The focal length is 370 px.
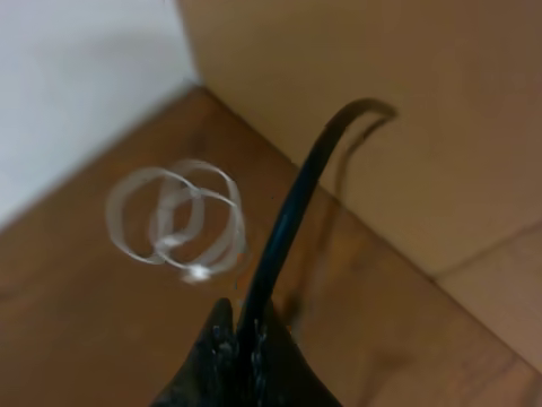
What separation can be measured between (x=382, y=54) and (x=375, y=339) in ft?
0.932

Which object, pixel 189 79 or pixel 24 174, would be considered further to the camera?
pixel 189 79

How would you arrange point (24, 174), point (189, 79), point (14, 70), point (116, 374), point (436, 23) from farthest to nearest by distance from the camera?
point (189, 79) → point (24, 174) → point (116, 374) → point (14, 70) → point (436, 23)

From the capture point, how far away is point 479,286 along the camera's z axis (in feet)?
1.187

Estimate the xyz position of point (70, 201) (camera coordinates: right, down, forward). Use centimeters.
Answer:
(-26.8, -0.2, 46.5)

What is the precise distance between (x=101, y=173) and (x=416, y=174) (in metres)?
0.390

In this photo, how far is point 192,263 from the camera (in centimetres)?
43.0

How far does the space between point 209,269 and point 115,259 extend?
0.387ft

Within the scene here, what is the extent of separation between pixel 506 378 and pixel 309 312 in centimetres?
19.7

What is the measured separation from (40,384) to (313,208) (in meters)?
0.369

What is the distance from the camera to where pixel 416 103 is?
265 mm

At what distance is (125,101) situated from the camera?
1.519 feet

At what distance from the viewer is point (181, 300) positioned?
41.4 centimetres

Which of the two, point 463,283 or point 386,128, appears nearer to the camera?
point 386,128

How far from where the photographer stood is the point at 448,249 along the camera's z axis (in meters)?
0.355

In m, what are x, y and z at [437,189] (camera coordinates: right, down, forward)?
(0.133, -0.011, 0.310)

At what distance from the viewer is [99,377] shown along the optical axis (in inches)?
14.89

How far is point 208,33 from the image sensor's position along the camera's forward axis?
417 millimetres

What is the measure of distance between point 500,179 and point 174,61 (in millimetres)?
398

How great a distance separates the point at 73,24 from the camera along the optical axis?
34.8 centimetres

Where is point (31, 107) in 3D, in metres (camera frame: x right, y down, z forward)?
(-0.260, -0.103, 0.370)

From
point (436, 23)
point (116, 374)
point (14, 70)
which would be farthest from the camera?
point (116, 374)

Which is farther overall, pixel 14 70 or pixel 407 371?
pixel 407 371
